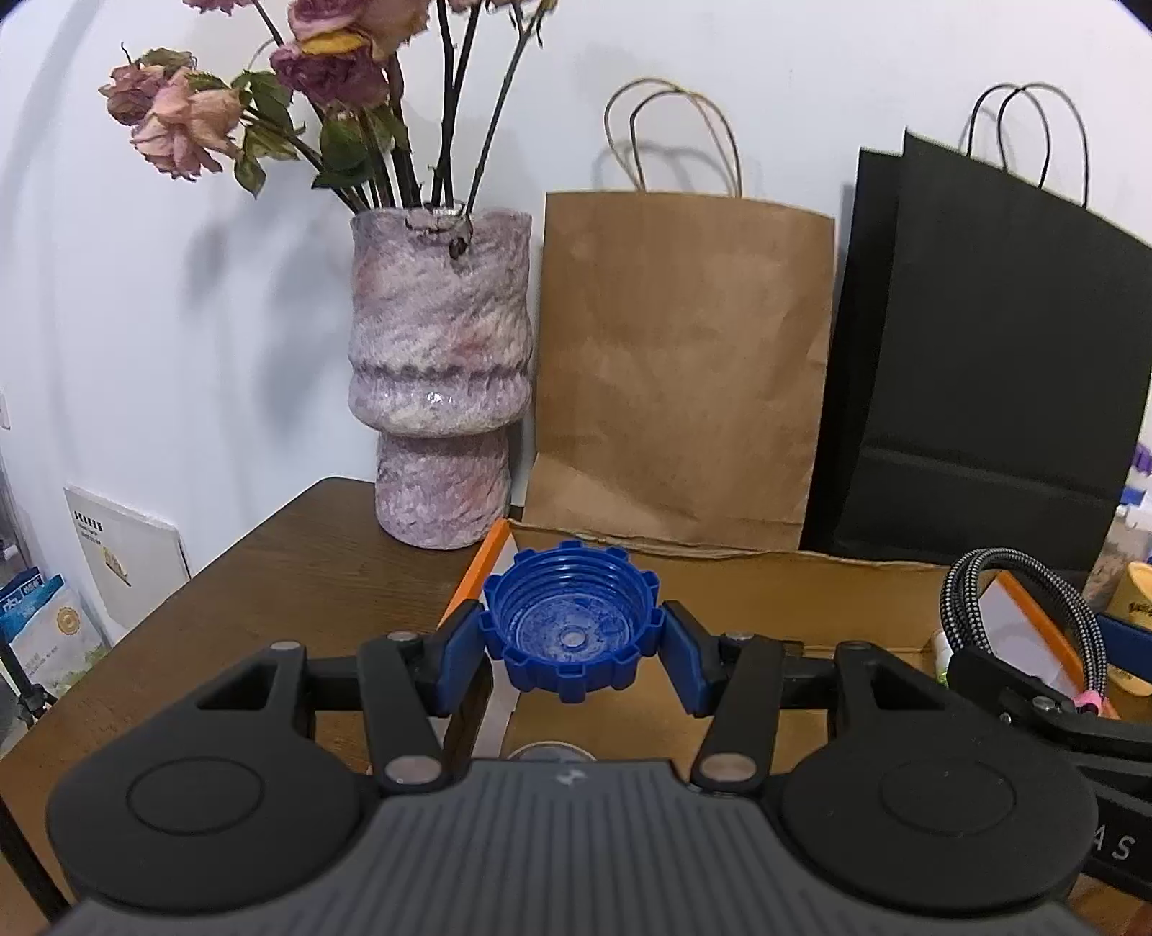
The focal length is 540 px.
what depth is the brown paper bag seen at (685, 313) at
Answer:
33.5 centimetres
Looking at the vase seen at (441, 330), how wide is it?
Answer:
12.4 centimetres
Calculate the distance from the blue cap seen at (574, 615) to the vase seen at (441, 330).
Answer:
21.7 centimetres
